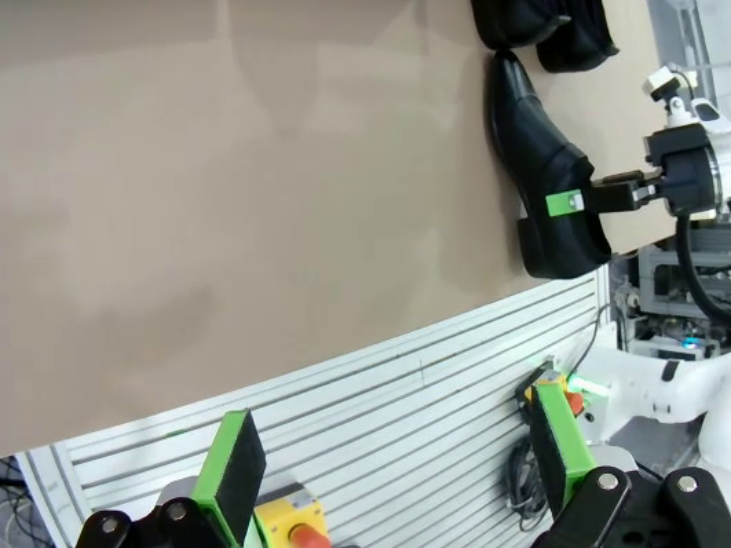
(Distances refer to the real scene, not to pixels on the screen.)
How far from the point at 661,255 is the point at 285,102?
252.3 centimetres

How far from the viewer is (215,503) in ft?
0.341

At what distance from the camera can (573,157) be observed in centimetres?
49.6

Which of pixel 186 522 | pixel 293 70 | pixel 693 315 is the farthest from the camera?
pixel 693 315

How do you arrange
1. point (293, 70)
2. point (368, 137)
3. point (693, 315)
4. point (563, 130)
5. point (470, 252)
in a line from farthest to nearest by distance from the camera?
point (693, 315) > point (563, 130) > point (470, 252) > point (368, 137) > point (293, 70)

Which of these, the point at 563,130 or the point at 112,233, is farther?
the point at 563,130

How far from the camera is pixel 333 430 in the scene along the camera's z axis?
2.033 ft

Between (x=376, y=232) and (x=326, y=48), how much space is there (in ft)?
0.581

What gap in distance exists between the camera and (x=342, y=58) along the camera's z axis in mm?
433

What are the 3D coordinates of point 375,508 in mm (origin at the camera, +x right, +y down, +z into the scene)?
(11, 338, 667)

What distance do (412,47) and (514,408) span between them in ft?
2.039

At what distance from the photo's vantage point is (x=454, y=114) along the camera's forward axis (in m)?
0.515

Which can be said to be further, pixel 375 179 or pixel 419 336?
pixel 419 336

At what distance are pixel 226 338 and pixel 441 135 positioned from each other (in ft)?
0.973

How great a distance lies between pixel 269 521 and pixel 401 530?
267mm

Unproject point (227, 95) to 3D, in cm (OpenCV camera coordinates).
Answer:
(-11.2, -14.3, 37.6)

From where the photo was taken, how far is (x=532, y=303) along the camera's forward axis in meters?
0.828

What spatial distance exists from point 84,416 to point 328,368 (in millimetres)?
329

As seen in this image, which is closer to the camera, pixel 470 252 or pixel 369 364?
pixel 470 252

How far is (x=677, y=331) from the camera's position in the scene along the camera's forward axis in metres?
2.488

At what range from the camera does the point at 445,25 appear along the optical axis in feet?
1.641

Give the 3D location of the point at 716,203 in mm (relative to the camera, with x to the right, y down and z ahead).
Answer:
(343, -69, 402)

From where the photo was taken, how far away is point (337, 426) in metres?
0.623
